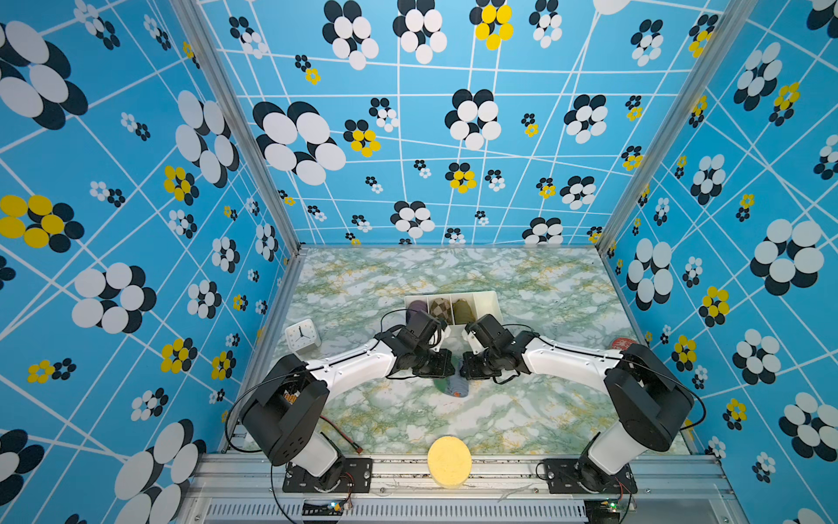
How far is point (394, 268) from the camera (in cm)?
116.2
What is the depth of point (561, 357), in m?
0.57
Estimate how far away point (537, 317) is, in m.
1.03
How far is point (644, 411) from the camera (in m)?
0.44
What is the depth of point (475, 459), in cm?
78.6
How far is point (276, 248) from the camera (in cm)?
114.7
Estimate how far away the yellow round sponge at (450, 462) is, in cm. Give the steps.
Edge pixels: (427, 462), (472, 462)
Actual size ≈ 10.2 cm
Size in pixels = 472 − 427 = 45 px
Focal length ≈ 320 px
Depth = focal length × actual size / size in pixels = 320 × 10.2 / 45 = 72.5 cm
